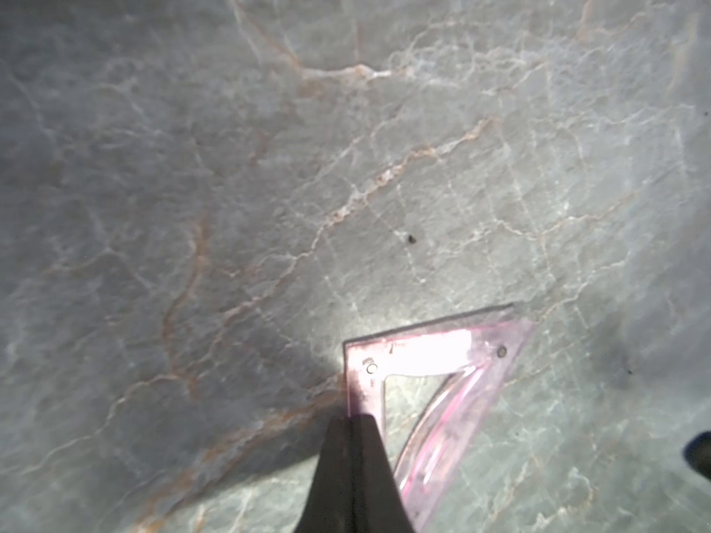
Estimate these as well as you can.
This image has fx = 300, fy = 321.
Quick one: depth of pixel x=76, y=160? I'd estimate 6.3 cm.
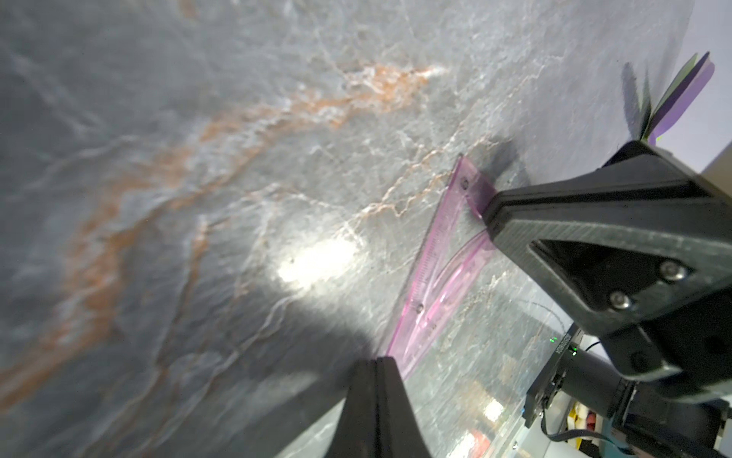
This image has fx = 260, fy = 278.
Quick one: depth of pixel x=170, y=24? I'd estimate 4.2 cm.
